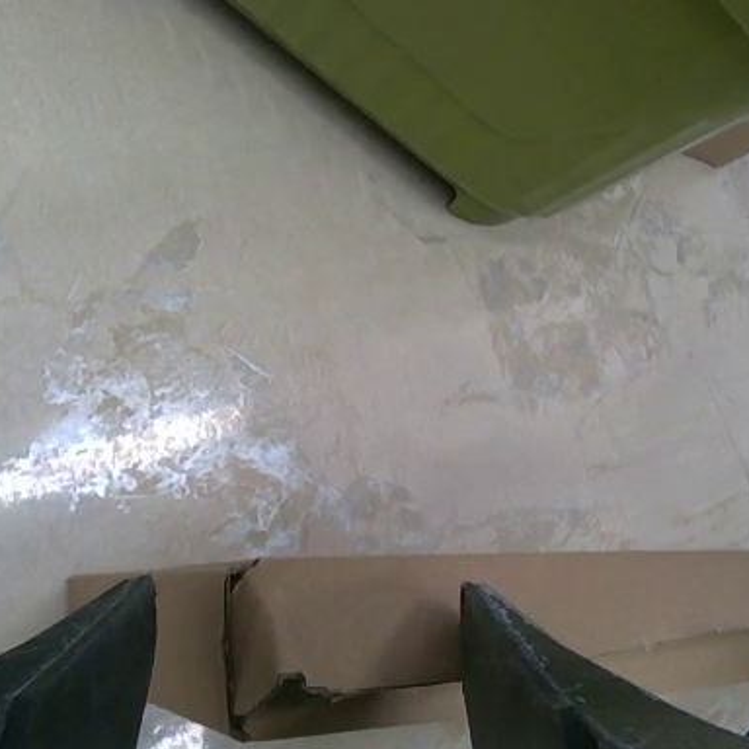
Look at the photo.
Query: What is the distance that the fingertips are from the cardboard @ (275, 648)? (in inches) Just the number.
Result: 0.6
